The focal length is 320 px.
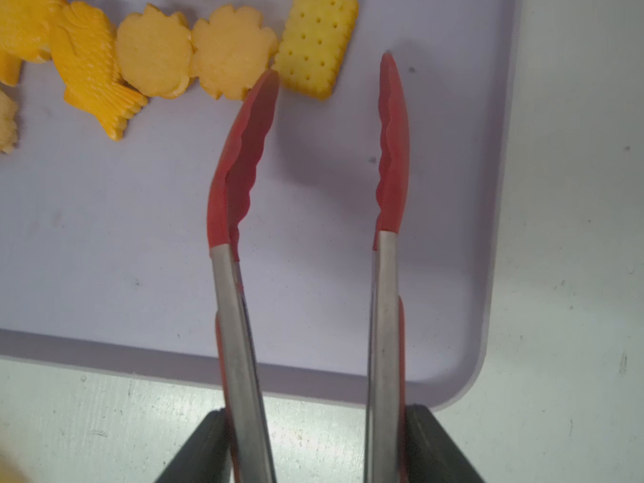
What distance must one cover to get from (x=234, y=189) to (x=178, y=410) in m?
0.132

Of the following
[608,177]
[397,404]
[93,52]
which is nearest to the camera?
[397,404]

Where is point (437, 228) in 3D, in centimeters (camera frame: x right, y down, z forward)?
(5.7, -0.6, 16.9)

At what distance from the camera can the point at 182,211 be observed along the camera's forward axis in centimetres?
16.8

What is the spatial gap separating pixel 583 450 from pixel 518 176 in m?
0.132

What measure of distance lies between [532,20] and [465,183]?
0.078m

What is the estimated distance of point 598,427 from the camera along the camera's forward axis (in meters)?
0.175

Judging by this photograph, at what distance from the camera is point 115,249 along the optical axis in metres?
0.168

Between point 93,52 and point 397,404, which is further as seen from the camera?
point 93,52

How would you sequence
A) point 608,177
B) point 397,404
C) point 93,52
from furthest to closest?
point 608,177, point 93,52, point 397,404

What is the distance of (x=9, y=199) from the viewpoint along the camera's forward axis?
0.166 metres

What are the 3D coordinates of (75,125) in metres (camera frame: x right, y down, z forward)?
(-0.138, -0.060, 0.165)

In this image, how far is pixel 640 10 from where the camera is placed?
6.51 inches

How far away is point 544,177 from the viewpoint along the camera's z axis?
17.1 cm

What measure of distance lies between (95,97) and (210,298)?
0.365 feet

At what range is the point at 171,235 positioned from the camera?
168 millimetres

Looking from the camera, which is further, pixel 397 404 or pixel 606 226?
pixel 606 226

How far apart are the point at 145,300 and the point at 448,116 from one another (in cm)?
18.3

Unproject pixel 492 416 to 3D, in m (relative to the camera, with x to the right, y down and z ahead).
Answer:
(0.086, 0.084, 0.175)

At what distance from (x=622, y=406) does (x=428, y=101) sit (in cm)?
17.0

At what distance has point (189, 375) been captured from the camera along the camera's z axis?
0.542 ft

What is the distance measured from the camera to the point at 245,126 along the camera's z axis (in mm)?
124
